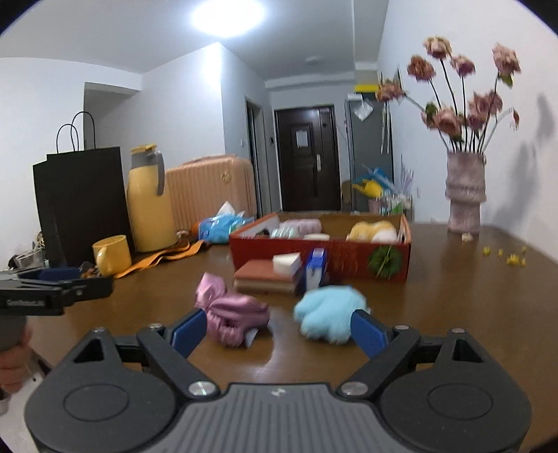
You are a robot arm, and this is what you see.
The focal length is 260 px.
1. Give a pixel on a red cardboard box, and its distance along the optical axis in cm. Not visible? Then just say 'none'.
(348, 259), 41 cm
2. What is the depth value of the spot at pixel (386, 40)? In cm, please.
Approximately 190 cm.
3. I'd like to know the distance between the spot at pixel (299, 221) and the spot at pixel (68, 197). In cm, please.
Approximately 59 cm.
